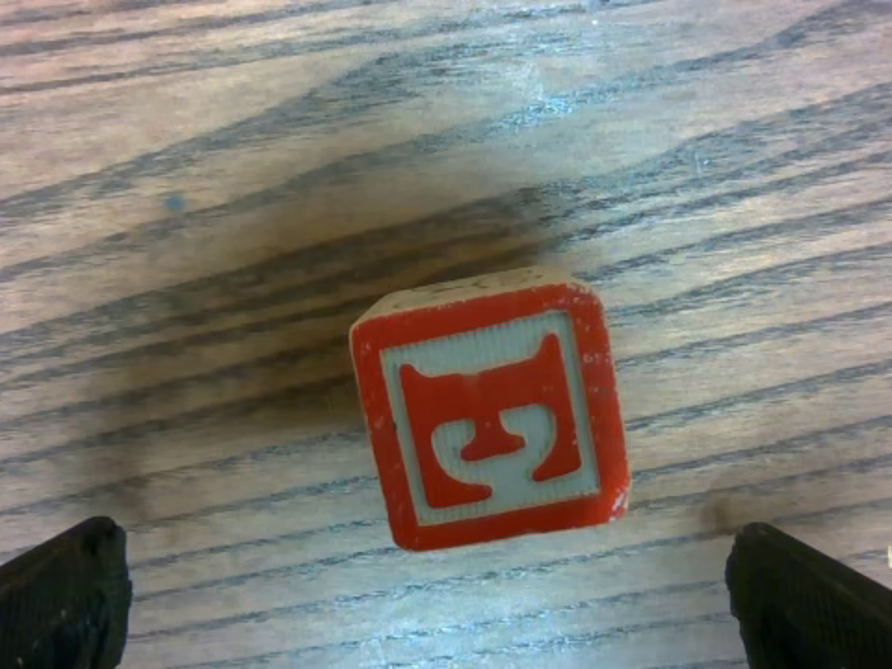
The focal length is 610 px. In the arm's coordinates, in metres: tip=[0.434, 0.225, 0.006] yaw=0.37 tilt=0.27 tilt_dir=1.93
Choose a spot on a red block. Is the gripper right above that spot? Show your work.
Red block: at (491, 413)
Going straight down, the gripper lands at: (441, 519)
Gap right in the picture ≈ 0.005 m
Gap up in the picture ≈ 0.028 m
Picture right, in the arm's axes = (cos(yaw), sin(yaw)) = (cos(0.37), sin(0.37)) = (0.932, 0.362)
Picture up, in the arm's axes = (-sin(yaw), cos(yaw)) = (-0.362, 0.932)
Move = gap right × picture right + gap up × picture up = 0.005 × (0.932, 0.362) + 0.028 × (-0.362, 0.932) = (-0.005, 0.028) m
New position = tip + move = (0.434, 0.225) + (-0.005, 0.028) = (0.429, 0.253) m
Length of the move = √((-0.005)² + 0.028²) = 0.028 m
Lined up (within 0.02 m)? 0.028 ≥ 0.02, so no
